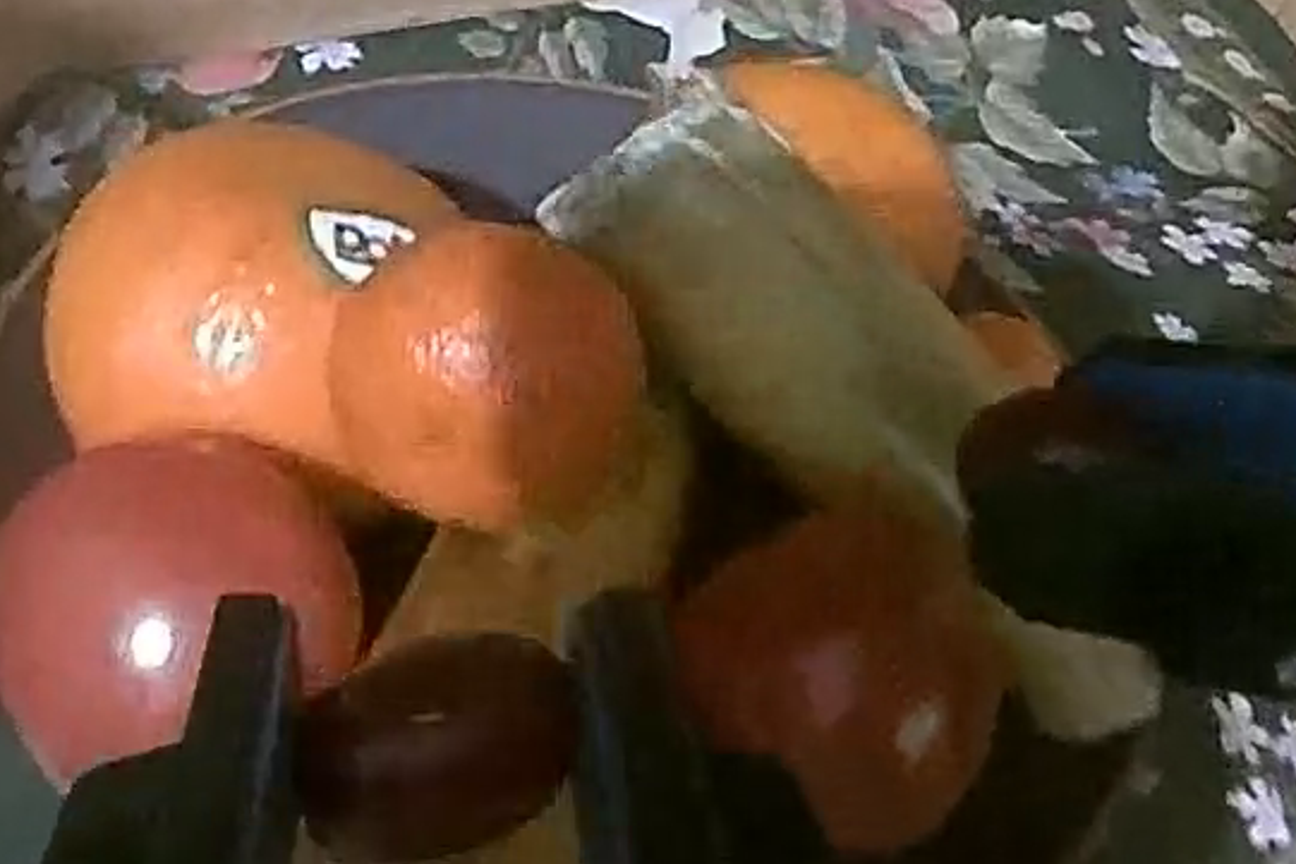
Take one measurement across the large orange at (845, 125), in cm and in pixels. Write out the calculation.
Physical size: about 4.7 cm
Edges: (777, 59), (967, 245)
Size in the image = sqrt((967 - 777)^2 + (245 - 59)^2) = 266 px
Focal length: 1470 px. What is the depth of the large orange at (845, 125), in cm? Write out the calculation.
Distance from the camera = focal length * physical size / size in the image = 1470 * 4.7 / 266 = 26.0 cm
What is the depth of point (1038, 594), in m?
0.140
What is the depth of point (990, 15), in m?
0.375
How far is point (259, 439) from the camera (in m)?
0.186
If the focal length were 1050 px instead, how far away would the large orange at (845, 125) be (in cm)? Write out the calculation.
Distance from the camera = focal length * physical size / size in the image = 1050 * 4.7 / 266 = 18.6 cm
